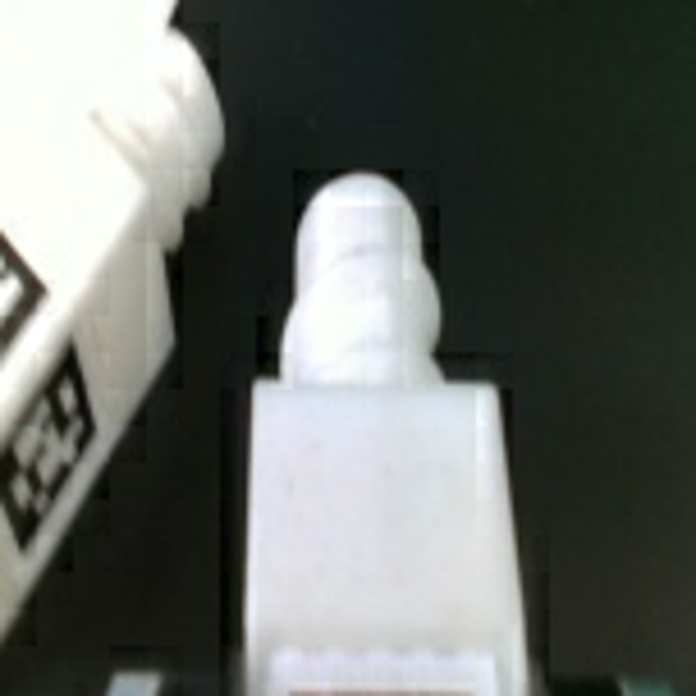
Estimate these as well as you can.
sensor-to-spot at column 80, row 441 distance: 5.6 in
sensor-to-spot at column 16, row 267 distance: 5.1 in
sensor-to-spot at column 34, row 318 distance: 5.0 in
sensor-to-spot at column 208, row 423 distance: 6.1 in
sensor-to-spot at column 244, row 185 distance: 7.0 in
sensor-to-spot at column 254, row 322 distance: 6.5 in
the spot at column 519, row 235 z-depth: 7.0 in
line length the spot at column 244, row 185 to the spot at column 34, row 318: 2.4 in
